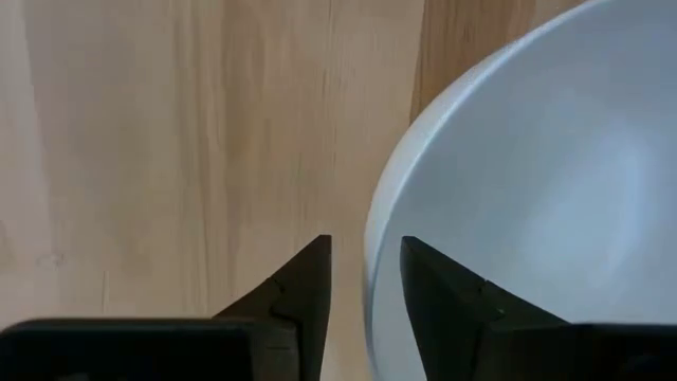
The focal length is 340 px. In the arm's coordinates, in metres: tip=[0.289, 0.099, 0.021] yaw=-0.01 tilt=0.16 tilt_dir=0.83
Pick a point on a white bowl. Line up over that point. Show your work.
White bowl: pixel (527, 181)
Going straight down, the gripper lands at: (355, 218)
Error right in the picture ≈ 0.069 m
Error up in the picture ≈ 0.017 m
Picture right, in the arm's axes = (cos(yaw), sin(yaw)) = (cos(-0.01), sin(-0.01)) = (1.000, -0.010)
Picture up, in the arm's axes = (-sin(yaw), cos(yaw)) = (0.010, 1.000)
Move = error right × picture right + error up × picture up = 0.069 × (1.000, -0.010) + 0.017 × (0.010, 1.000) = (0.069, 0.016) m
Goal = tip + move = (0.289, 0.099) + (0.069, 0.016) = (0.358, 0.115) m
Distance to move = √(0.069² + 0.016²) = 0.071 m
Lined up already (within 0.02 m)? 0.071 ≥ 0.02, so no
